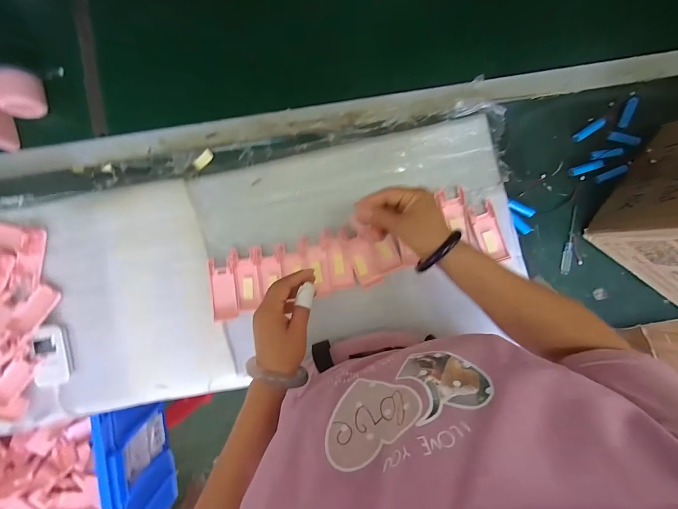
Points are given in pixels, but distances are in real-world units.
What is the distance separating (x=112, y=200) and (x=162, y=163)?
10.3 centimetres

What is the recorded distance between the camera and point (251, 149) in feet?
1.66

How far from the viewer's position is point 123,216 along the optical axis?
512 mm

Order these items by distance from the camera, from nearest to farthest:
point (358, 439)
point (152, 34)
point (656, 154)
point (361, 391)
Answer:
point (358, 439), point (361, 391), point (656, 154), point (152, 34)

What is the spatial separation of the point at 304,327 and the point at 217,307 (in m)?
0.22

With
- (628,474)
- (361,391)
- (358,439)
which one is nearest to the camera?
(628,474)

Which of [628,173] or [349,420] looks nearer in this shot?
[349,420]

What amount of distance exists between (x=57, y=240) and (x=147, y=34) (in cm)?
39.3

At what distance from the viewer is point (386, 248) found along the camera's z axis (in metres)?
0.50

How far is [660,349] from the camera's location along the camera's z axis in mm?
909

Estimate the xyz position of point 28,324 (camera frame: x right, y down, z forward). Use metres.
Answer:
(-0.496, 0.112, 0.494)

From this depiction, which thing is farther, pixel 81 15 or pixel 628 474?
pixel 81 15

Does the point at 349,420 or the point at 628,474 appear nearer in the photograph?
the point at 628,474

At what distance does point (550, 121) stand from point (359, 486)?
594mm

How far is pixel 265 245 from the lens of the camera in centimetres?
51.3

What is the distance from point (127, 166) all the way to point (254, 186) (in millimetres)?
212

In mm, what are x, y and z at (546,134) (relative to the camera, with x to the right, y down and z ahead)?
(346, -200, 515)

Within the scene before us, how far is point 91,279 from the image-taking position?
512mm

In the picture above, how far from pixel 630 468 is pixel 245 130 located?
0.56m

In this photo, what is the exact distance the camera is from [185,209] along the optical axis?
51.8 centimetres

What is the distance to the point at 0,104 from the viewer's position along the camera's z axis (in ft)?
1.52

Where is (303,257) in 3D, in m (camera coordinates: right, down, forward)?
(-0.059, 0.006, 0.512)

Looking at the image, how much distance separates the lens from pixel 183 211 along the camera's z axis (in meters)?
0.52
